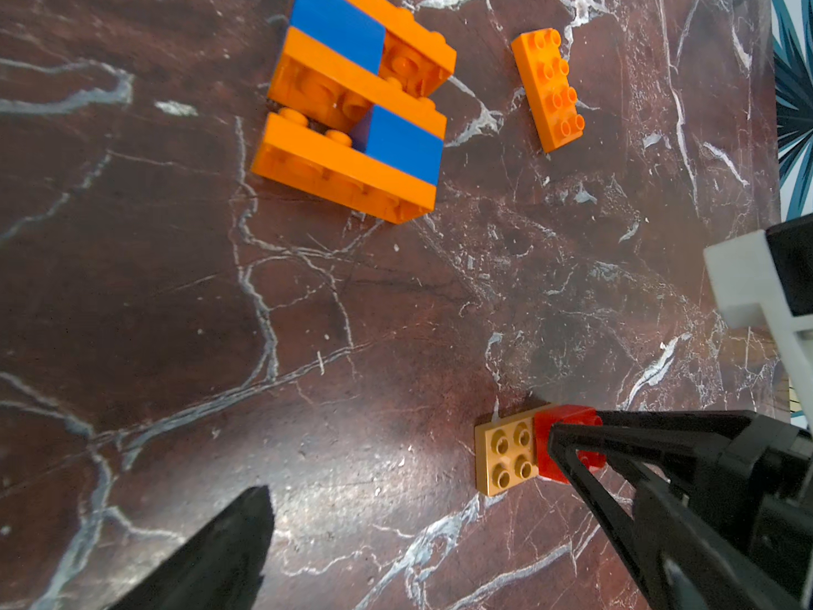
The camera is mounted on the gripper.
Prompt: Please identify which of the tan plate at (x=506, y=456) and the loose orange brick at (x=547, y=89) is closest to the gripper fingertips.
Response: tan plate

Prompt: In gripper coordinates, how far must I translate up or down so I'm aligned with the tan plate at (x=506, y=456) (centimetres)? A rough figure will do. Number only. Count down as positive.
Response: 8

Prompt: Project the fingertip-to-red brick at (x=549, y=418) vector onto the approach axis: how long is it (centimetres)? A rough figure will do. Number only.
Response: 9

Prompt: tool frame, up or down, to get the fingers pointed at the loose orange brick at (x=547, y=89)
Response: up

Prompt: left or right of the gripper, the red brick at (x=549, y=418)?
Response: right

